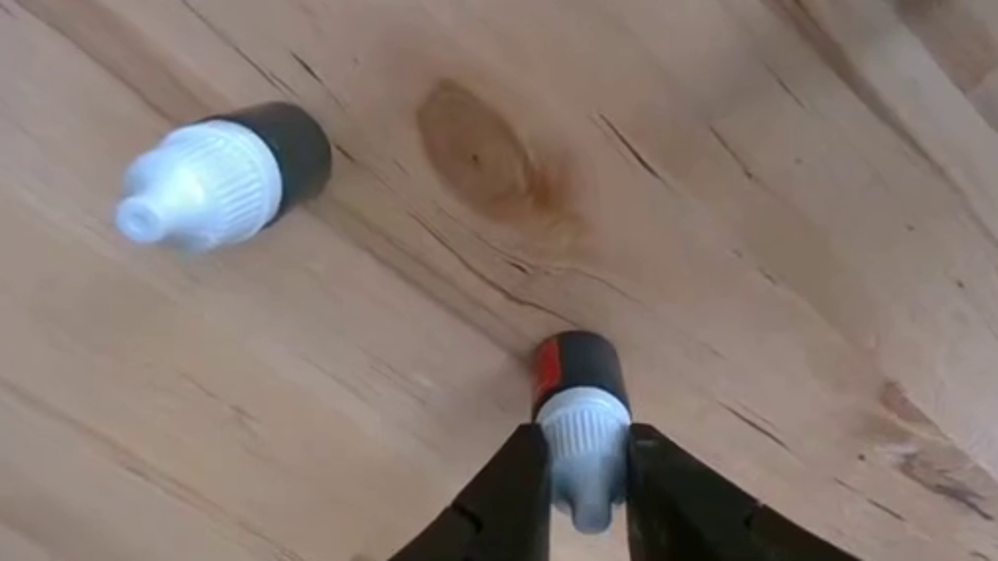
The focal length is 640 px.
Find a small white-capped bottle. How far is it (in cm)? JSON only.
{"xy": [237, 164], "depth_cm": 9.0}
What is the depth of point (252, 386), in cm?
14.3
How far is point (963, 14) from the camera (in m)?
0.107
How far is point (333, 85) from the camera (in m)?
0.115
